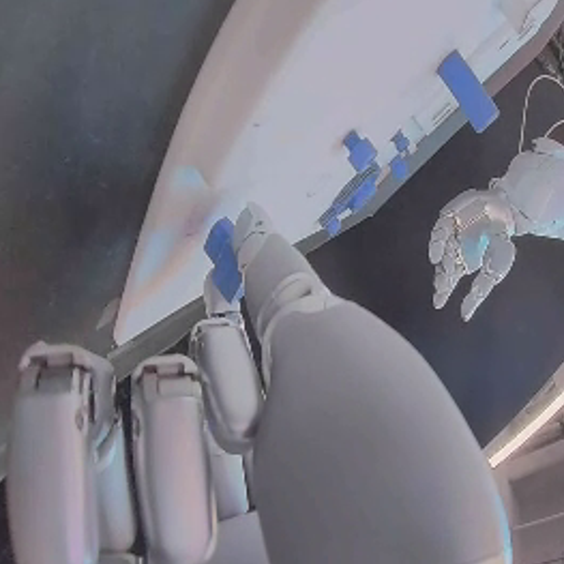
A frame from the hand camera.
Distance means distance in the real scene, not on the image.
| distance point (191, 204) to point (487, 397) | 151.6cm |
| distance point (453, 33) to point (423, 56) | 2.3cm |
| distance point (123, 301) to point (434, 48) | 17.7cm |
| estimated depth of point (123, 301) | 13.3cm |
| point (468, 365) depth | 113.5cm |
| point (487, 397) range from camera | 113.0cm |
